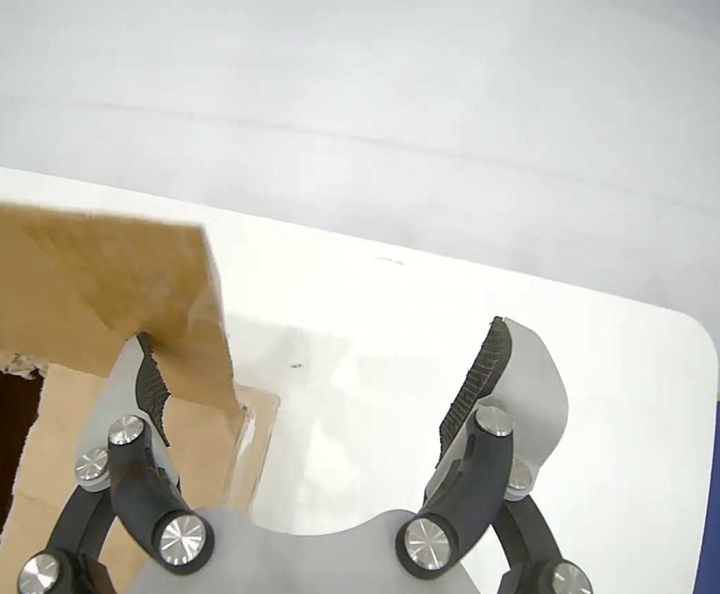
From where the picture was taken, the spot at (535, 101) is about 125 centimetres away.
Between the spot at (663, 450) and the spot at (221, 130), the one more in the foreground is the spot at (663, 450).
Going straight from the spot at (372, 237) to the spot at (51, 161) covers 114 centimetres.
